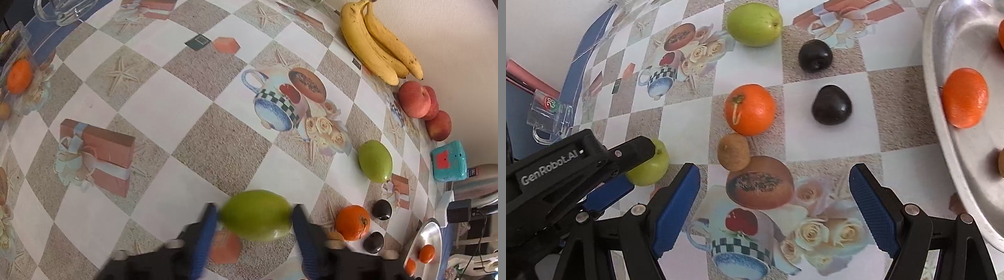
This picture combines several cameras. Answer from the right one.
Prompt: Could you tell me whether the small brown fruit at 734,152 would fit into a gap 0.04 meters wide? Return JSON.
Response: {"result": true}

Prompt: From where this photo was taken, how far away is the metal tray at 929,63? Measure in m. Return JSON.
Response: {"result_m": 0.104}

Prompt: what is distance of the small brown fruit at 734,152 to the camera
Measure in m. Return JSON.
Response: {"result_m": 0.140}

